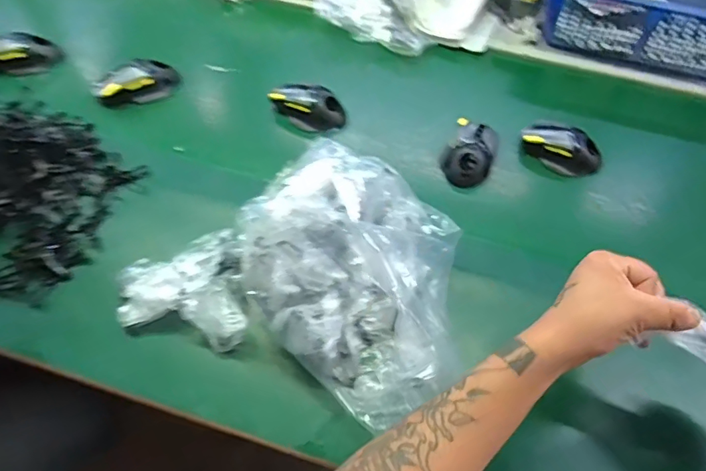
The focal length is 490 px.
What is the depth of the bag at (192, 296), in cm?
53.4
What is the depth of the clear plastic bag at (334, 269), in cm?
51.4
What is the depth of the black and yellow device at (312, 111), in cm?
71.0
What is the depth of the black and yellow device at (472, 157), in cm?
68.9
